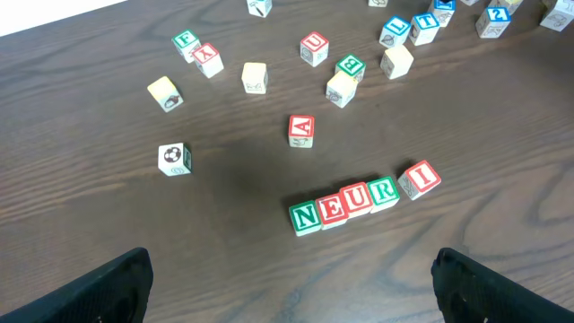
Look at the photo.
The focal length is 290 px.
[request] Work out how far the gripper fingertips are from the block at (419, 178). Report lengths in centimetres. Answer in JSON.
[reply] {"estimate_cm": 27.2}
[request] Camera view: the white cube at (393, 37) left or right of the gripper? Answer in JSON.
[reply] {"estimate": "right"}
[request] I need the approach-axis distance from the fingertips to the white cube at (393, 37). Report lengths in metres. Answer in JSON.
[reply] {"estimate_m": 0.383}
